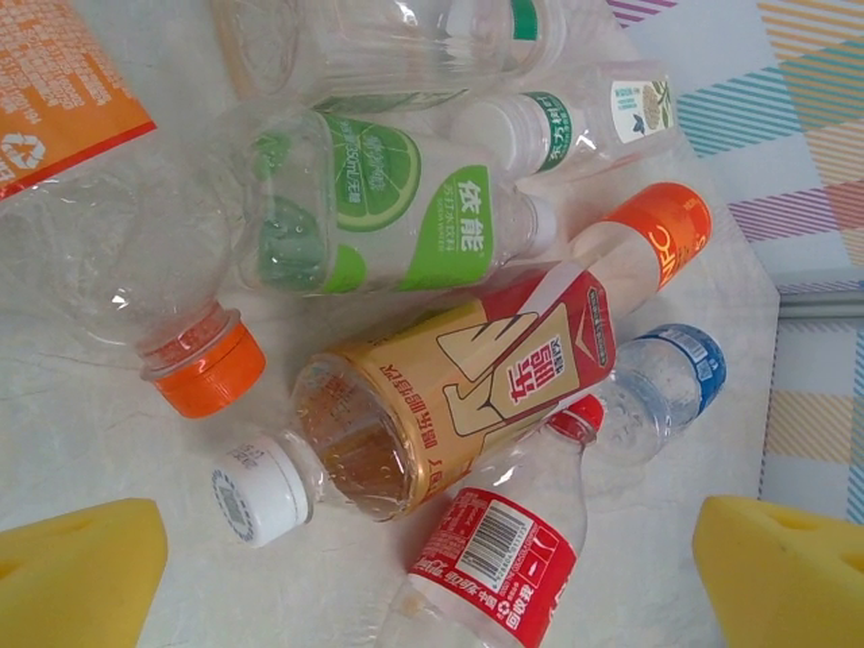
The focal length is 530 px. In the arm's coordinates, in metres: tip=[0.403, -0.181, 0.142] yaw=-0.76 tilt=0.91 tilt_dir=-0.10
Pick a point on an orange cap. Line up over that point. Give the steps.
Orange cap: at (203, 365)
Going straight down, the gripper lands at: (211, 459)
Gap right in the image ≈ -0.007 m
Gap up in the image ≈ 0.028 m
Image right, in the arm's axes = (cos(yaw), sin(yaw)) = (cos(-0.76), sin(-0.76)) = (0.725, -0.689)
Image up, in the arm's axes = (-sin(yaw), cos(yaw)) = (0.689, 0.725)
Move = gap right · image right + gap up · image up = -0.007 · (0.725, -0.689) + 0.028 · (0.689, 0.725) = (0.014, 0.025) m
New position = tip + move = (0.403, -0.181) + (0.014, 0.025) = (0.417, -0.156) m
Length of the move = √(0.014² + 0.025²) = 0.029 m
Lined up before moving (within 0.02 m)? 0.029 ≥ 0.02, so no
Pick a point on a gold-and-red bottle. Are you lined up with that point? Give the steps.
Gold-and-red bottle: at (459, 392)
Going straight down, the gripper lands at: (211, 459)
Gap right in the image ≈ 0.070 m
Gap up in the image ≈ 0.017 m
Image right, in the arm's axes = (cos(yaw), sin(yaw)) = (cos(-0.76), sin(-0.76)) = (0.725, -0.689)
Image up, in the arm's axes = (-sin(yaw), cos(yaw)) = (0.689, 0.725)
Move = gap right · image right + gap up · image up = 0.070 · (0.725, -0.689) + 0.017 · (0.689, 0.725) = (0.062, -0.036) m
New position = tip + move = (0.403, -0.181) + (0.062, -0.036) = (0.465, -0.217) m
Length of the move = √(0.062² + (-0.036)²) = 0.072 m
Lined up (within 0.02 m)? 0.072 ≥ 0.02, so no
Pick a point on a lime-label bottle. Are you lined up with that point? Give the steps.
Lime-label bottle: at (392, 209)
Going straight down, the gripper lands at: (211, 459)
Gap right in the image ≈ 0.046 m
Gap up in the image ≈ 0.077 m
Image right, in the arm's axes = (cos(yaw), sin(yaw)) = (cos(-0.76), sin(-0.76)) = (0.725, -0.689)
Image up, in the arm's axes = (-sin(yaw), cos(yaw)) = (0.689, 0.725)
Move = gap right · image right + gap up · image up = 0.046 · (0.725, -0.689) + 0.077 · (0.689, 0.725) = (0.086, 0.024) m
New position = tip + move = (0.403, -0.181) + (0.086, 0.024) = (0.489, -0.157) m
Length of the move = √(0.086² + 0.024²) = 0.089 m
Lined up (within 0.02 m)? 0.089 ≥ 0.02, so no
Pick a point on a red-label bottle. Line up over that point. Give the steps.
Red-label bottle: at (500, 555)
Going straight down, the gripper lands at: (211, 459)
Gap right in the image ≈ 0.110 m
Gap up in the image ≈ -0.052 m
Image right, in the arm's axes = (cos(yaw), sin(yaw)) = (cos(-0.76), sin(-0.76)) = (0.725, -0.689)
Image up, in the arm's axes = (-sin(yaw), cos(yaw)) = (0.689, 0.725)
Move = gap right · image right + gap up · image up = 0.110 · (0.725, -0.689) + (-0.052) · (0.689, 0.725) = (0.044, -0.113) m
New position = tip + move = (0.403, -0.181) + (0.044, -0.113) = (0.447, -0.294) m
Length of the move = √(0.044² + (-0.113)²) = 0.121 m
Lined up before moving (within 0.02 m)? 0.121 ≥ 0.02, so no
